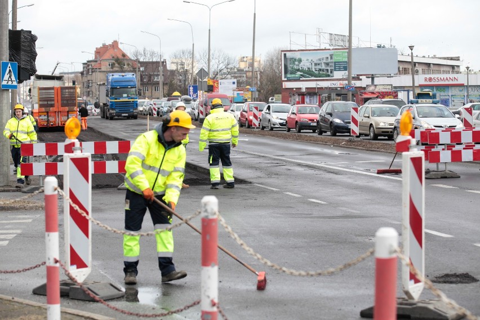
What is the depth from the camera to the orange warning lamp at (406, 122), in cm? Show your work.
Edge pixels: (407, 109), (407, 135)
Actual span across the line of sight ~ 19.8 cm
Span in the image = 135 - 109 = 26 px
Focal length ~ 770 px
Distance = focal length * actual span / span in the image = 770 * 19.8 / 26 = 586.4 cm
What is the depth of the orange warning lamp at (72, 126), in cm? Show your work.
Edge pixels: (72, 116), (72, 139)
Actual span across the line of sight ~ 19.9 cm
Span in the image = 139 - 116 = 23 px
Distance = focal length * actual span / span in the image = 770 * 19.9 / 23 = 666.2 cm
